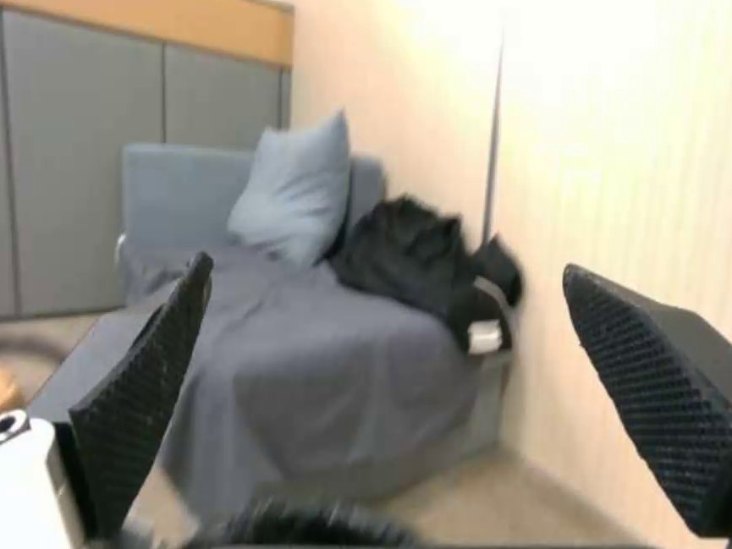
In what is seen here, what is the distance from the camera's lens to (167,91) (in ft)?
5.154

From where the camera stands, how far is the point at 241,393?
0.593 m

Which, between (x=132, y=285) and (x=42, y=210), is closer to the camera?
(x=132, y=285)

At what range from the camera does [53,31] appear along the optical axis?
1333 millimetres

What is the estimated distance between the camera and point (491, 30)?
1.047 metres

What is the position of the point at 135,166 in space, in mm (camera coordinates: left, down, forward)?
(828, -292, 1470)

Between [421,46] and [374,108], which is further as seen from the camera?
[374,108]

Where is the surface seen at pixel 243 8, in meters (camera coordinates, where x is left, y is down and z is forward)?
(0.502, -0.815, 1.688)

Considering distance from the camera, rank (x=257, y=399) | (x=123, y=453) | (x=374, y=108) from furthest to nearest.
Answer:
1. (x=374, y=108)
2. (x=257, y=399)
3. (x=123, y=453)

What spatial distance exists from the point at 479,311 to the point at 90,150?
1.399m

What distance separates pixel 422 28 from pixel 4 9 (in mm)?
1294

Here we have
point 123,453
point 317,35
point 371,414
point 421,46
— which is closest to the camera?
point 123,453

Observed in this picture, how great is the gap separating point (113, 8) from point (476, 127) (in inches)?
50.22

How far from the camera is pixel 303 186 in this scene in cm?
131.0

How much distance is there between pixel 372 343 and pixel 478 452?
456mm

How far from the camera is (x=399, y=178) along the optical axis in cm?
135.1

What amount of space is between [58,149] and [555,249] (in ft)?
5.170

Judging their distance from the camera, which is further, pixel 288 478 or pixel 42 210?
pixel 42 210

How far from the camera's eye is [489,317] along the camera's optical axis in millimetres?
919

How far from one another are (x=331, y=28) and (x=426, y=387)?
1.267 metres

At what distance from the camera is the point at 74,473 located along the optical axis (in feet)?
0.223

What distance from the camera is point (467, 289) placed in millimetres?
943

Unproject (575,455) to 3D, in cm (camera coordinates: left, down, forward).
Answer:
(-45.8, 29.8, 90.1)
